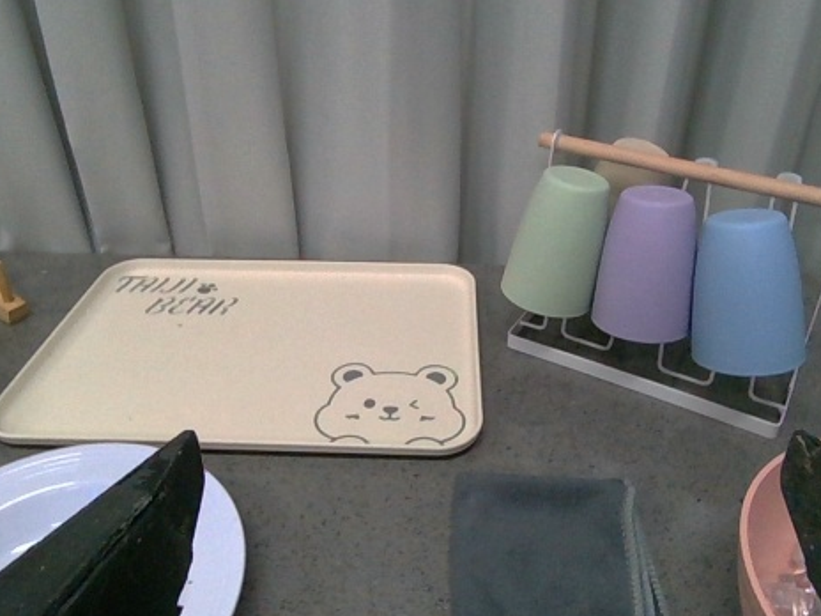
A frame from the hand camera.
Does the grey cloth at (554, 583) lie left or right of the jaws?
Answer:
right
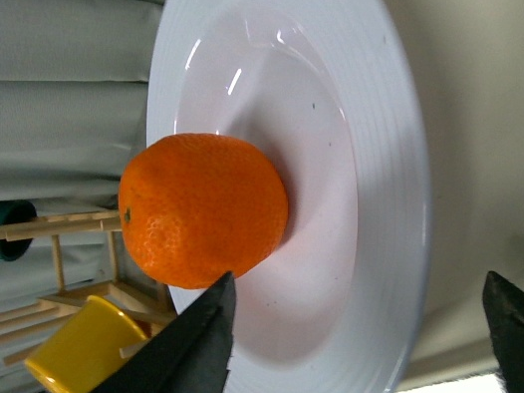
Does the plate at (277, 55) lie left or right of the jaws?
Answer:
left
